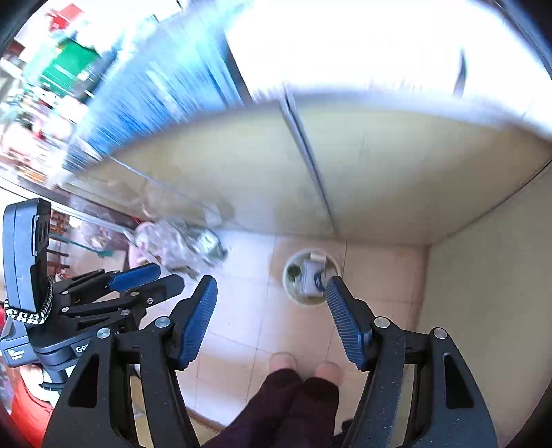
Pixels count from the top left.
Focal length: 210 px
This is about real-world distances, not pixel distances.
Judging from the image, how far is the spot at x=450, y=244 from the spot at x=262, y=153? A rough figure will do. Straight line: 46 centimetres.
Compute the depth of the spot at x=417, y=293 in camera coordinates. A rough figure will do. The depth is 54 centimetres.
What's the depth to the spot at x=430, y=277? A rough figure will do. It's 48 centimetres away.
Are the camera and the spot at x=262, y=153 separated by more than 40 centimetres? No
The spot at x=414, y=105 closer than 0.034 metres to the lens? No
